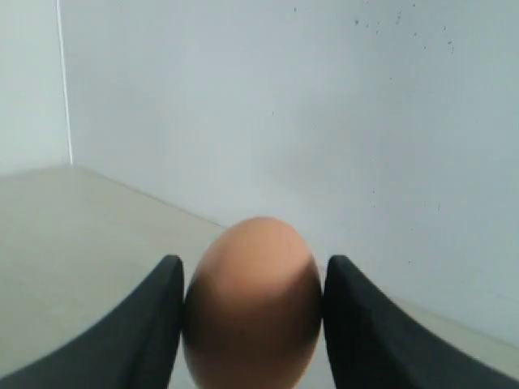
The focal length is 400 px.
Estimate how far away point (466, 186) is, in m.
0.363
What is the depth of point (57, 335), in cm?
34.2
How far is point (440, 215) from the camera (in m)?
0.383
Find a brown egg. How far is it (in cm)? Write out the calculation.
Location: (253, 326)
Endpoints: (186, 303), (320, 303)
Apparent size = 320 − 186 = 134 px
Physical size ≈ 3.7 cm
Distance from the camera = focal length × physical size / apparent size = 400 × 3.7 / 134 = 11.0 cm
